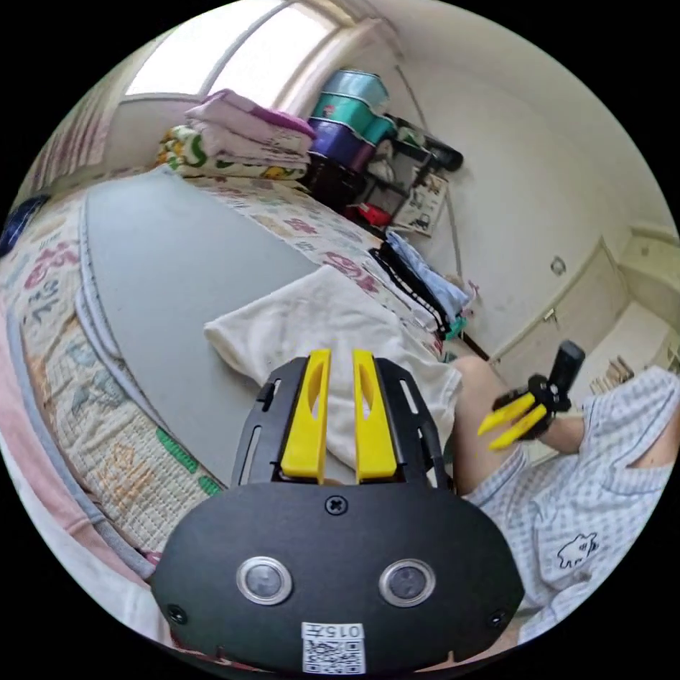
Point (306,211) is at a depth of 93.1 cm.
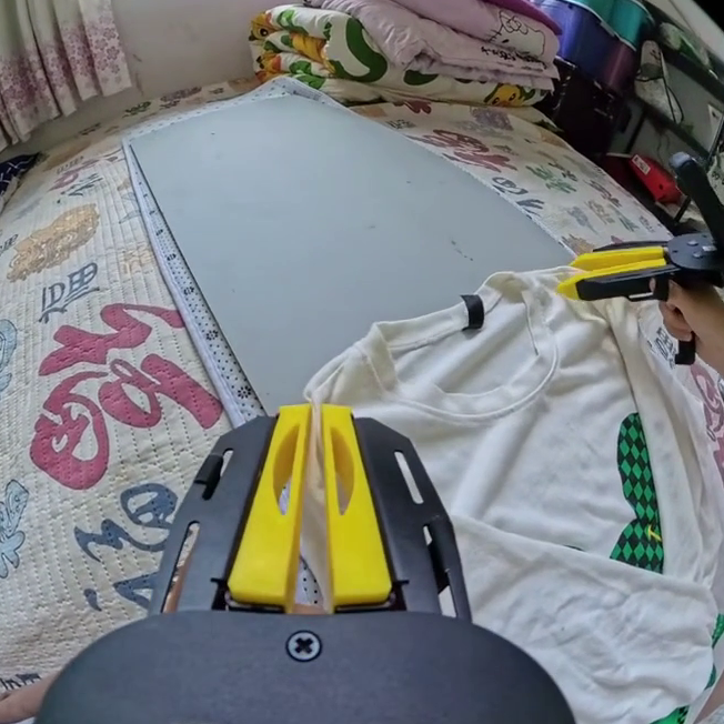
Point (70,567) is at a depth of 13.3 cm.
